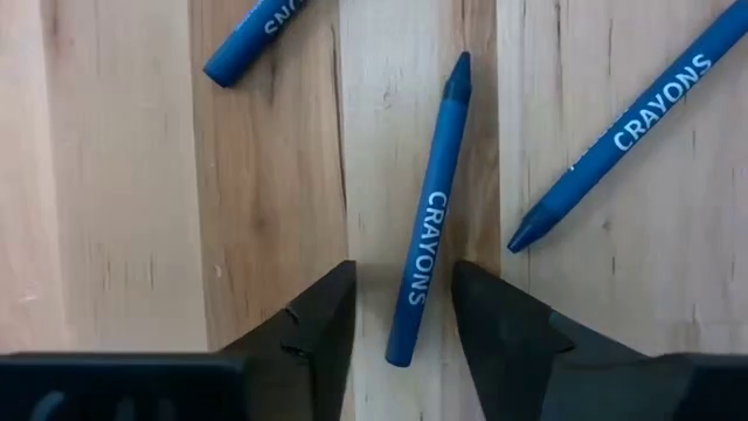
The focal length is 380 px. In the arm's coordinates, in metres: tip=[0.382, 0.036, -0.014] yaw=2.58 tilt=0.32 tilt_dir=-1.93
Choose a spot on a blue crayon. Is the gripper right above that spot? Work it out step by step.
Blue crayon: at (427, 222)
Going straight down, the gripper lands at: (411, 280)
Error right in the picture ≈ 0.004 m
Error up in the picture ≈ 0.017 m
Picture right, in the arm's axes = (cos(yaw), sin(yaw)) = (cos(2.58), sin(2.58)) = (-0.846, 0.533)
Picture up, in the arm's axes = (-sin(yaw), cos(yaw)) = (-0.533, -0.846)
Move = error right * picture right + error up * picture up = 0.004 * (-0.846, 0.533) + 0.017 * (-0.533, -0.846) = (-0.012, -0.012) m
New position = tip + move = (0.382, 0.036) + (-0.012, -0.012) = (0.370, 0.024) m
Length of the move = sqrt((-0.012)^2 + (-0.012)^2) = 0.017 m
Lined up (within 0.02 m)? 0.017 < 0.02, so yes
